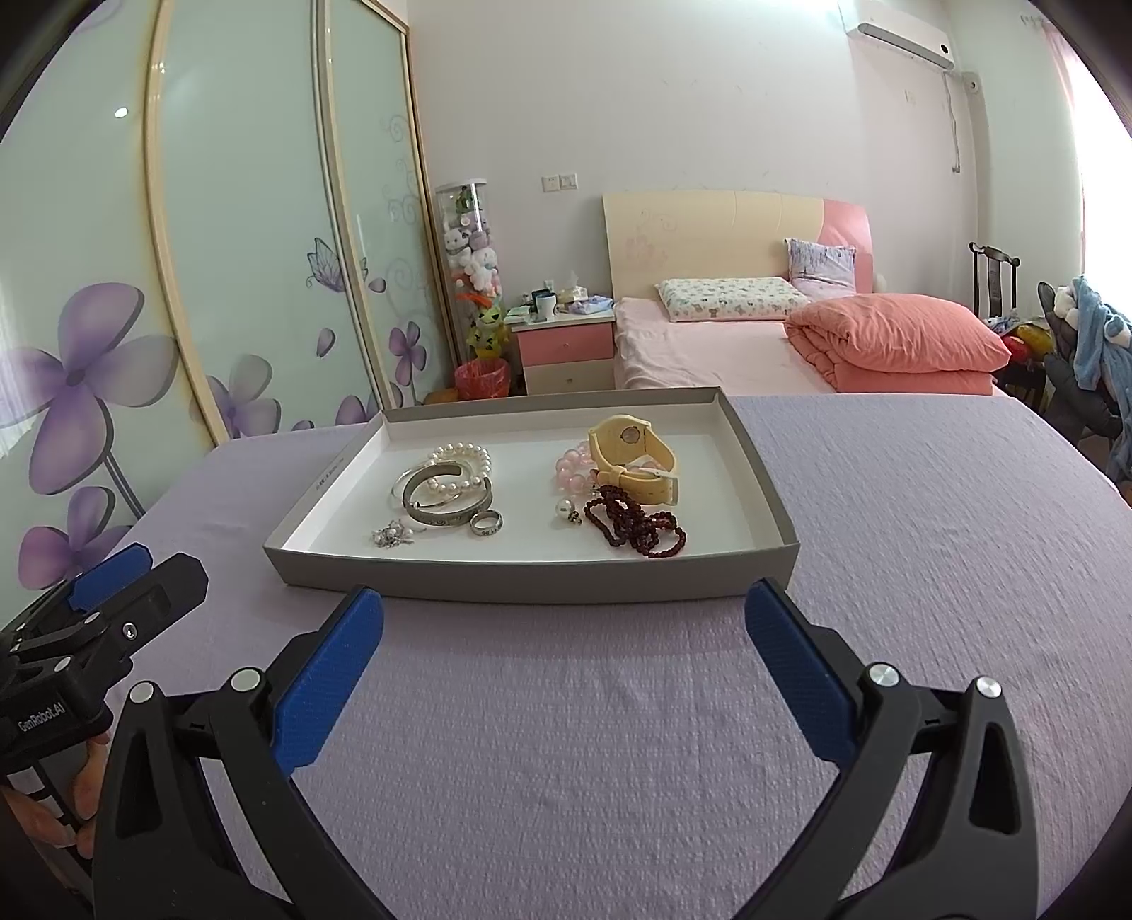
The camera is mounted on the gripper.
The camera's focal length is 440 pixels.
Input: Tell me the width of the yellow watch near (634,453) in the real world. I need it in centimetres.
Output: 5.7 centimetres
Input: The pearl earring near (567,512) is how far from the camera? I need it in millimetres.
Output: 293 millimetres
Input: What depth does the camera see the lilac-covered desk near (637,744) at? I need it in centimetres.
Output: 15.4 centimetres
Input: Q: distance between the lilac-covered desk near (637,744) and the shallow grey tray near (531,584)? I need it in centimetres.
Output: 9.6 centimetres
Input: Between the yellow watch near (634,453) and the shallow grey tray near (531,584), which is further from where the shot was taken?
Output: the yellow watch
